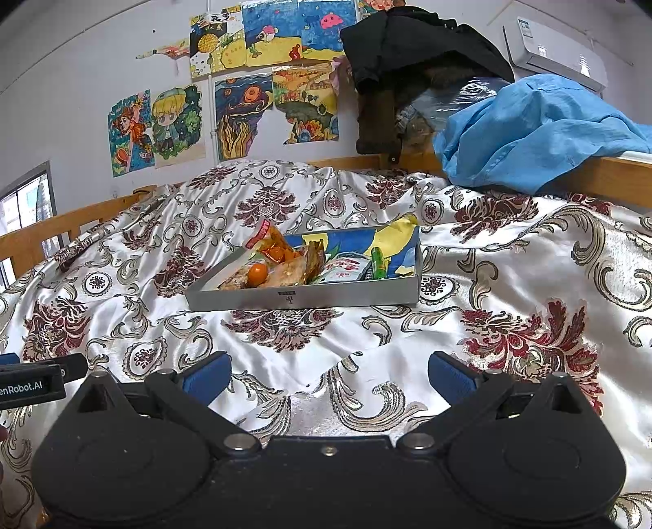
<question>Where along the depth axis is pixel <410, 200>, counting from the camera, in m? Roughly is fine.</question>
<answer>The depth is 0.71 m.</answer>
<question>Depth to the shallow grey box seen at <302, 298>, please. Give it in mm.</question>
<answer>Depth: 388 mm.</answer>
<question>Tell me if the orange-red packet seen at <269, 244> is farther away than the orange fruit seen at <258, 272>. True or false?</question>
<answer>true</answer>
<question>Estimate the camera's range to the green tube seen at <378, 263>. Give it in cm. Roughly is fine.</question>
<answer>Maybe 41 cm.</answer>
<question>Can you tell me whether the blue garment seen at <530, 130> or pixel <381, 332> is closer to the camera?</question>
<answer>Pixel <381, 332> is in front.</answer>
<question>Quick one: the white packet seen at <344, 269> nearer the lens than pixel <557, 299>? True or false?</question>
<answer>false</answer>
